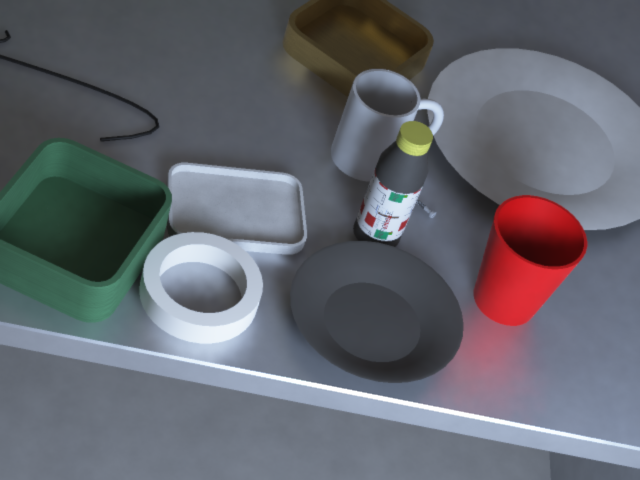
Is the bottle located at (395, 186) nearer the camera than pixel (100, 421), or is it the reverse?
[1] pixel (100, 421) [2] the bottle located at (395, 186)
Answer: 2
Check which of the tray located at (238, 206) and pixel (529, 97) is farther from the camera.
[1] pixel (529, 97) [2] the tray located at (238, 206)
Answer: 1
Let me know the depth of the mug located at (373, 127).
[1] 1.31 metres [2] 2.13 metres
Answer: 1
What's the camera's distance to pixel (516, 169)?
[1] 2.98 metres [2] 13.20 metres [3] 6.27 metres [4] 1.42 metres
Answer: 4
